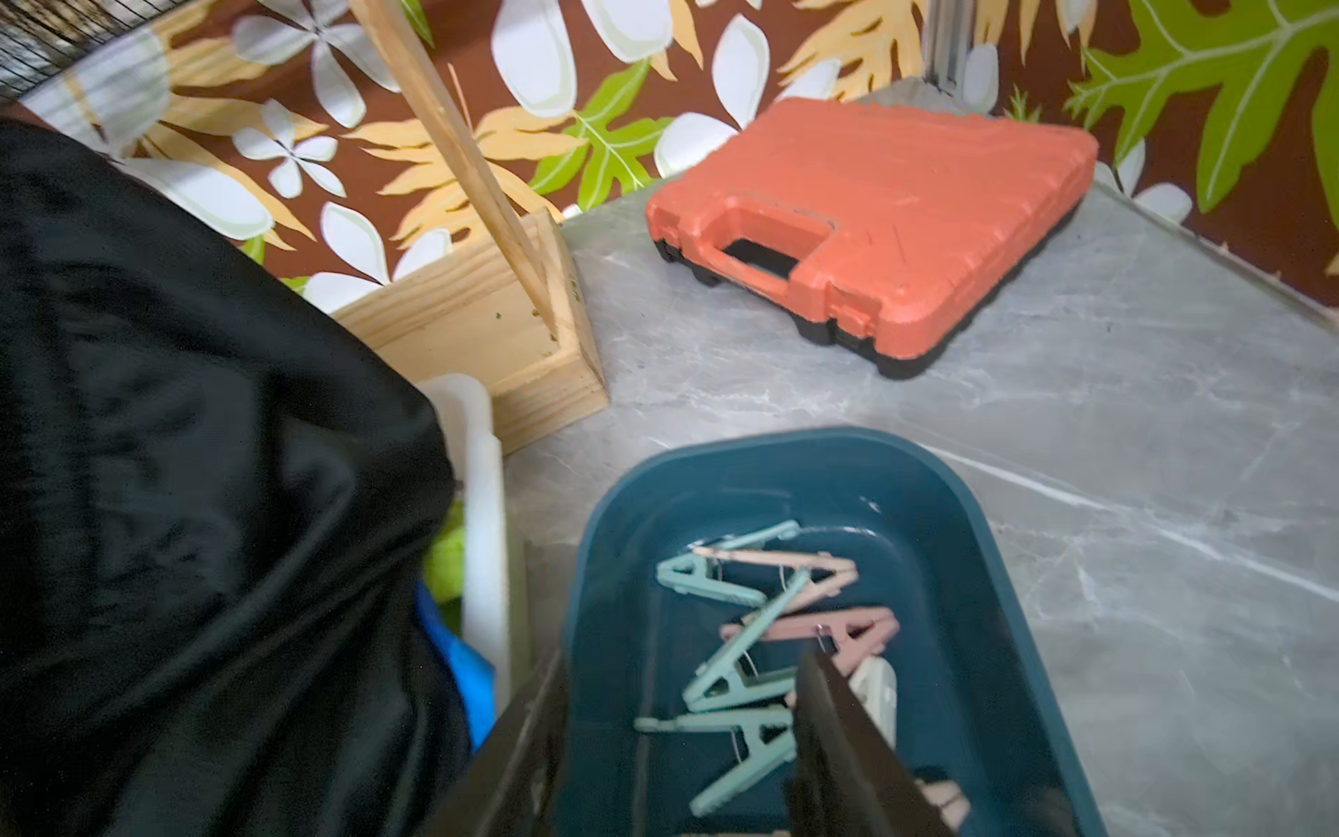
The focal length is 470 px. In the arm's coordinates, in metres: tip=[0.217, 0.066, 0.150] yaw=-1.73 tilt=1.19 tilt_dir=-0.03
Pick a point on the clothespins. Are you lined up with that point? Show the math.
Clothespins: at (724, 672)
Where the gripper would land if it went straight down: (780, 769)
Offset right in the picture: about -0.019 m
Offset up in the picture: about 0.032 m
Picture right, in the arm's axes = (cos(yaw), sin(yaw)) = (cos(-1.73), sin(-1.73)) = (-0.159, -0.987)
Picture up, in the arm's axes = (-sin(yaw), cos(yaw)) = (0.987, -0.159)
Move = offset right * picture right + offset up * picture up = -0.019 * (-0.159, -0.987) + 0.032 * (0.987, -0.159) = (0.035, 0.014) m
New position = tip + move = (0.217, 0.066) + (0.035, 0.014) = (0.252, 0.080) m
Distance to move = sqrt(0.035^2 + 0.014^2) = 0.038 m
Lined up (within 0.02 m)? 0.038 >= 0.02, so no
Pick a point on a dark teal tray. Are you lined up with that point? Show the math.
Dark teal tray: at (963, 522)
Where the gripper would land if it went straight down: (780, 769)
Offset right in the picture: about 0.084 m
Offset up in the picture: about 0.064 m
Picture right, in the arm's axes = (cos(yaw), sin(yaw)) = (cos(-1.73), sin(-1.73)) = (-0.159, -0.987)
Picture up, in the arm's axes = (-sin(yaw), cos(yaw)) = (0.987, -0.159)
Move = offset right * picture right + offset up * picture up = 0.084 * (-0.159, -0.987) + 0.064 * (0.987, -0.159) = (0.050, -0.093) m
New position = tip + move = (0.217, 0.066) + (0.050, -0.093) = (0.267, -0.027) m
Distance to move = sqrt(0.050^2 + (-0.093)^2) = 0.106 m
Lined up (within 0.02 m)? 0.106 >= 0.02, so no
